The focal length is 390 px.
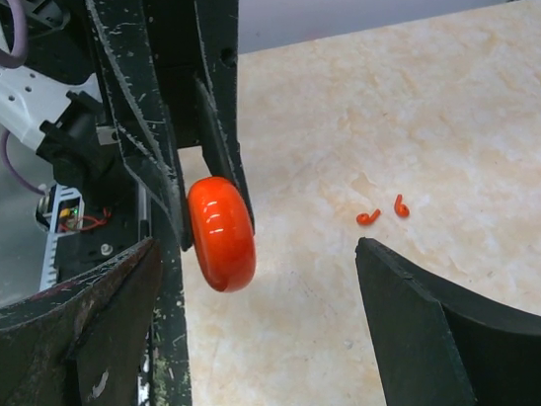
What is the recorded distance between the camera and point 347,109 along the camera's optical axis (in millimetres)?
581

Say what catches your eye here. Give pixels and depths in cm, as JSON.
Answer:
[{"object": "table", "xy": [469, 102], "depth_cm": 56.6}, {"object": "red earbuds", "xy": [364, 219], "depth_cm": 46.6}]

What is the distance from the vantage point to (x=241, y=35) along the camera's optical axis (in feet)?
2.321

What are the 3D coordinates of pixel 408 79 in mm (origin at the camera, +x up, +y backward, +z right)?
(195, -605, 218)

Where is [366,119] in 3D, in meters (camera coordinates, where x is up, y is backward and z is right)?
(0.123, -0.566, 0.142)

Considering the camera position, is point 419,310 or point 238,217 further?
point 238,217

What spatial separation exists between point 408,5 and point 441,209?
461mm

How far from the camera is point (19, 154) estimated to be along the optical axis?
0.587 m

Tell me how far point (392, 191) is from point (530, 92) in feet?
0.937

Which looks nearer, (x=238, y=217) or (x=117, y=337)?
(x=117, y=337)

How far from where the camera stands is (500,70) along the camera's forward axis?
598 mm

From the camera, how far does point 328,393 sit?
0.374 m

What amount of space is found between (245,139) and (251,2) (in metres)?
0.275

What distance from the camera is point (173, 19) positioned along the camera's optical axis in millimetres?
178

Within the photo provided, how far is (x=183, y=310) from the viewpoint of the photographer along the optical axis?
17.38 inches

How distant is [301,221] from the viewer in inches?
18.91

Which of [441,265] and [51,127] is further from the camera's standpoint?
[441,265]

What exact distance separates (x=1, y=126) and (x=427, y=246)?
66.8 centimetres
